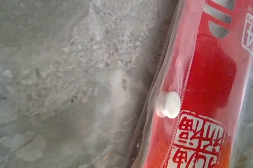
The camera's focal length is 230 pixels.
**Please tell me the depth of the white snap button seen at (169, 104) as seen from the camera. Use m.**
0.103 m

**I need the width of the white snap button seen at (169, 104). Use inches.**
0.5 in

